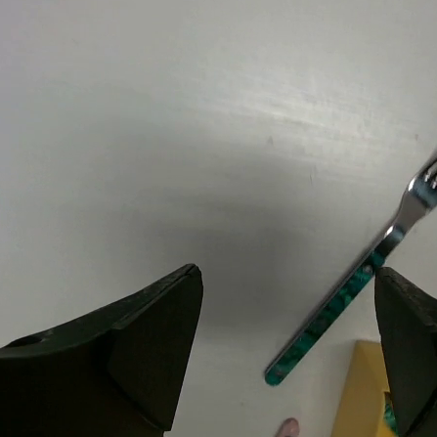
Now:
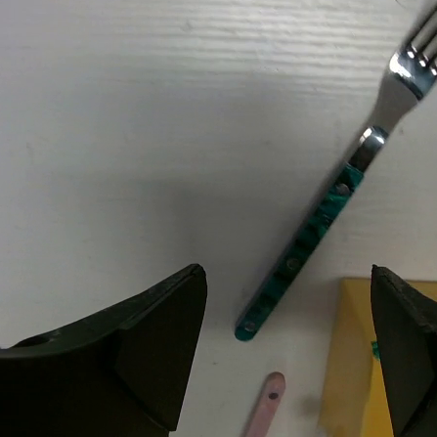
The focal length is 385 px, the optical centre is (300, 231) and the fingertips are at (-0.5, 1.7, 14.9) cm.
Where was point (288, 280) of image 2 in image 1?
[316, 336]
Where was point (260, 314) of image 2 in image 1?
[288, 363]
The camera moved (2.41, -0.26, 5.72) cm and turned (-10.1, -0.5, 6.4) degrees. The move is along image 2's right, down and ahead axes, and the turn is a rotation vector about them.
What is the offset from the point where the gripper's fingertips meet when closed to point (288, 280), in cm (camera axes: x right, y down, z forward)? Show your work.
Match in image 1: (316, 336)
Lens distortion: small
Without the rotation = (316, 336) rotated by (10.1, 0.5, -6.4) degrees = (326, 263)
Shift in x = 326 - 288 = 38 px
Pixels from centre = 326 - 300 = 26 px
Depth = (focal length * move right - pixels from centre * move ahead) / shift = (385 * 2.41 - 26 * 5.72) / 38 = (927.85 - 148.72) / 38 = 779.13 / 38 = 20.5 cm
Right of the camera = (x - centre x) * depth / focal length = (288 - 300) * 20.5 / 385 = -0.6 cm
Down from the camera = (y - centre y) * depth / focal length = (280 - 231) * 20.5 / 385 = 2.6 cm
From the fingertips = (right, down, depth) - fingertips = (-0.6, 2.6, 20.5) - (-0.5, 1.7, 14.9) = (-0.1, 0.9, 5.6) cm
Would closing now pinch that exact spot? no
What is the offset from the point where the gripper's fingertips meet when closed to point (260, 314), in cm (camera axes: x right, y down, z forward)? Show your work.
Match in image 1: (288, 363)
Lens distortion: small
Without the rotation = (288, 363) rotated by (10.1, 0.5, -6.4) degrees = (302, 291)
Shift in x = 302 - 260 = 42 px
Pixels from centre = 302 - 300 = 2 px
Depth = (focal length * move right - pixels from centre * move ahead) / shift = (385 * 2.41 - 2 * 5.72) / 42 = (927.85 - 11.44) / 42 = 916.41 / 42 = 21.8 cm
Right of the camera = (x - centre x) * depth / focal length = (260 - 300) * 21.8 / 385 = -2.3 cm
Down from the camera = (y - centre y) * depth / focal length = (314 - 231) * 21.8 / 385 = 4.7 cm
From the fingertips = (right, down, depth) - fingertips = (-2.3, 4.7, 21.8) - (-0.5, 1.7, 14.9) = (-1.8, 3.0, 6.9) cm
Would closing now pinch that exact spot? no
